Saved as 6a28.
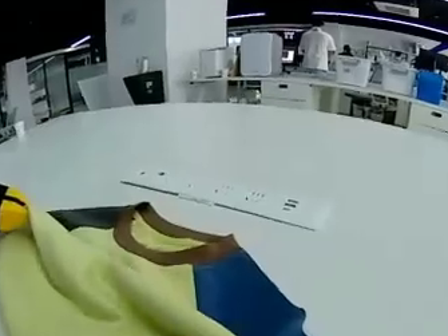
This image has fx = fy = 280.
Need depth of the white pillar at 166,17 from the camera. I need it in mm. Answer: Approximately 2447 mm.
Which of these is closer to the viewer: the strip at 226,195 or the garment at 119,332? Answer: The garment sits closer.
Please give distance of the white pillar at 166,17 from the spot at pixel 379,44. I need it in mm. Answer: Straight line: 4942 mm.
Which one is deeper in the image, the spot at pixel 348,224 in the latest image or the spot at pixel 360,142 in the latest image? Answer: The spot at pixel 360,142 in the latest image is the more distant one.
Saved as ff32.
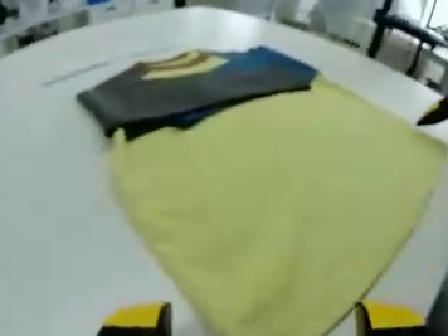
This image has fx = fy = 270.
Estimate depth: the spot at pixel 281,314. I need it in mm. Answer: Depth: 133 mm.
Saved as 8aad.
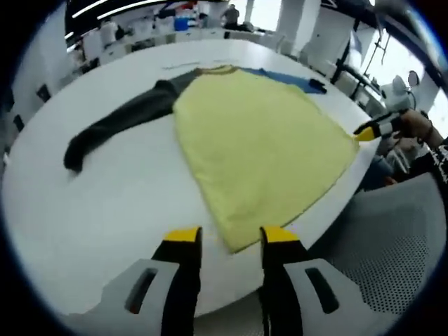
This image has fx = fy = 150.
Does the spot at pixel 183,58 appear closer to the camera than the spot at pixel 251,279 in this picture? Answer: no
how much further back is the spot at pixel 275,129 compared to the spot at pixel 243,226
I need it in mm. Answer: 91 mm more distance.
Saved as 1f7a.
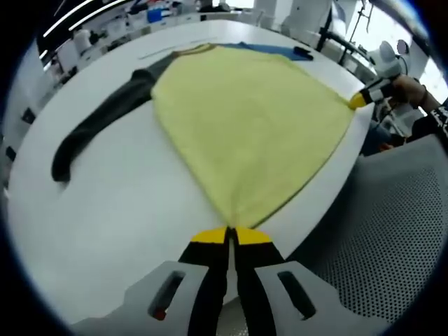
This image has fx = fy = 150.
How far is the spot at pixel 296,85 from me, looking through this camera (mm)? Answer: 249 mm, roughly.
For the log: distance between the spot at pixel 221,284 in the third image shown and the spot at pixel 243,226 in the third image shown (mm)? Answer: The distance is about 69 mm.
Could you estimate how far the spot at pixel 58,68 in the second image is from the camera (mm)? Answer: I'd say 446 mm.
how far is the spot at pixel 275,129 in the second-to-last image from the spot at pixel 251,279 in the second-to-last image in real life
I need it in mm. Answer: Straight line: 230 mm.
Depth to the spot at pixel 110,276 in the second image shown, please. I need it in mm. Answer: I'd estimate 147 mm.
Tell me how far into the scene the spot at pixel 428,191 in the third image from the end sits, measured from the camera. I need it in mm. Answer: Roughly 215 mm.
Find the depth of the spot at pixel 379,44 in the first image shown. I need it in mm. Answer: Approximately 5237 mm.
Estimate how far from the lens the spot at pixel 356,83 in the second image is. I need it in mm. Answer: 424 mm, roughly.
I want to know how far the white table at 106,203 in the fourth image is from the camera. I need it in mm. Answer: The camera is 124 mm from the white table at 106,203 in the fourth image.
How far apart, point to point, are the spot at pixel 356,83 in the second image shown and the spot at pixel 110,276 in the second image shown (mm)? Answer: 469 mm or so.
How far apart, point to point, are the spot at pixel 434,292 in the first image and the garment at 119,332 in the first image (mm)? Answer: Estimated: 237 mm.
